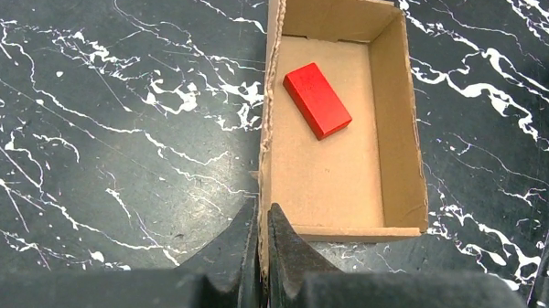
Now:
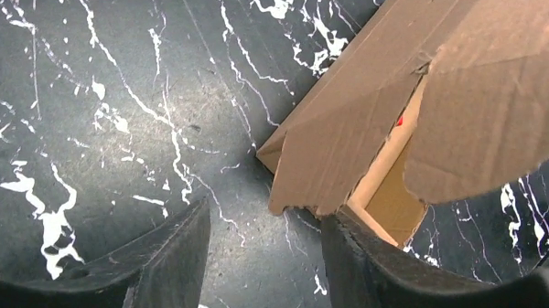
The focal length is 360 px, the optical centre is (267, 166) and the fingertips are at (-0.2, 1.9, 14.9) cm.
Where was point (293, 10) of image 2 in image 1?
[200, 94]
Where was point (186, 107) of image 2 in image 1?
[163, 226]
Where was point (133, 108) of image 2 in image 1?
[127, 253]
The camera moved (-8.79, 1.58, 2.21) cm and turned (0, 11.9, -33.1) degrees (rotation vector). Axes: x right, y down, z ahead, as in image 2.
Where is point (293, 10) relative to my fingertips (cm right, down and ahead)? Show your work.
In image 1: (200, 94)
Lens distortion: small
Without the rotation = (200, 94) rotated by (0, -11.9, 33.1) degrees = (177, 43)
Parallax in x = 177 − 293 = -116 px
Pixels from centre = 177 − 267 = -90 px
Depth = (focal length × move right − pixels from centre × move ahead) ÷ parallax = (360 × (-8.79) − (-90) × 2.21) ÷ (-116) = (-3164.4 − (-198.9)) ÷ (-116) = -2965.5 ÷ (-116) = 25.6 cm
Right of the camera = (x − centre x) × depth ÷ focal length = (293 − 267) × 25.6 ÷ 360 = 1.8 cm
Down from the camera = (y − centre y) × depth ÷ focal length = (10 − 166) × 25.6 ÷ 360 = -11.1 cm
Offset = (right, down, depth) − fingertips = (1.8, -11.1, 25.6) − (-0.2, 1.9, 14.9) = (2.0, -13.0, 10.7) cm
If I closed now, would that point be between the fingertips? no
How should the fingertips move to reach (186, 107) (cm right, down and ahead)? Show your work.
In image 1: (163, 226)
Lens distortion: small
Without the rotation = (163, 226) rotated by (0, -11.9, 33.1) degrees = (61, 136)
Parallax in x = 61 − 186 = -125 px
Pixels from centre = 61 − 267 = -206 px
Depth = (focal length × move right − pixels from centre × move ahead) ÷ parallax = (360 × (-8.79) − (-206) × 2.21) ÷ (-125) = (-3164.4 − (-455.26)) ÷ (-125) = -2709.14 ÷ (-125) = 21.7 cm
Right of the camera = (x − centre x) × depth ÷ focal length = (186 − 267) × 21.7 ÷ 360 = -4.9 cm
Down from the camera = (y − centre y) × depth ÷ focal length = (107 − 166) × 21.7 ÷ 360 = -3.6 cm
Offset = (right, down, depth) − fingertips = (-4.9, -3.6, 21.7) − (-0.2, 1.9, 14.9) = (-4.7, -5.5, 6.8) cm
If I closed now, would that point be between the fingertips? no
